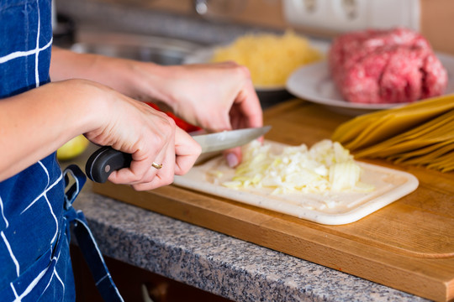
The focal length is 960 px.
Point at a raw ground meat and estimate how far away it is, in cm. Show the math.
Pixel: (386, 67)
Edges: (328, 59), (446, 73)
Size in pixels = √((446 - 328)² + (73 - 59)²) = 119 px
Physical size ≈ 17.1 cm
Distance from the camera = focal length × physical size / size in pixels = 960 × 17.1 / 119 = 137.9 cm
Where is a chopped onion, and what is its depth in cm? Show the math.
Pixel: (298, 169)
Edges: (236, 168), (359, 169)
Size in pixels = √((359 - 236)² + (169 - 168)²) = 123 px
Physical size ≈ 15.1 cm
Distance from the camera = focal length × physical size / size in pixels = 960 × 15.1 / 123 = 117.9 cm
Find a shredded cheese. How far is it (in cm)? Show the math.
Pixel: (269, 56)
Edges: (213, 56), (322, 55)
Size in pixels = √((322 - 213)² + (56 - 55)²) = 109 px
Physical size ≈ 18.1 cm
Distance from the camera = focal length × physical size / size in pixels = 960 × 18.1 / 109 = 159.4 cm
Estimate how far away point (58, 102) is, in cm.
95.3
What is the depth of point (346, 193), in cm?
115.6
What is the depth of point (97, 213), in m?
1.217
